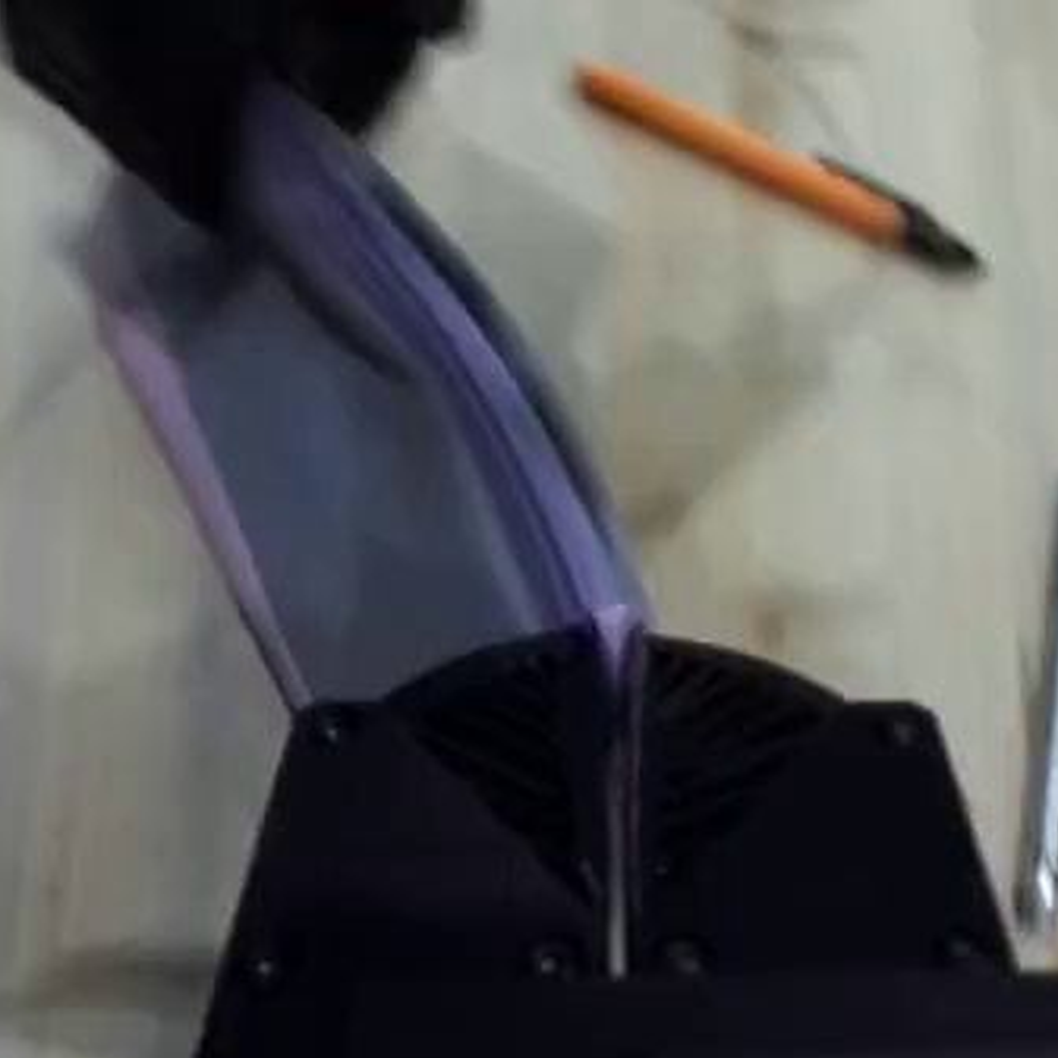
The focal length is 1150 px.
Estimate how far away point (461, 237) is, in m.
0.352
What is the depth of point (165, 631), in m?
0.306
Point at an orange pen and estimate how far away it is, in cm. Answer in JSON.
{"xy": [826, 187], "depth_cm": 37.7}
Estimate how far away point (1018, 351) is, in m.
0.390
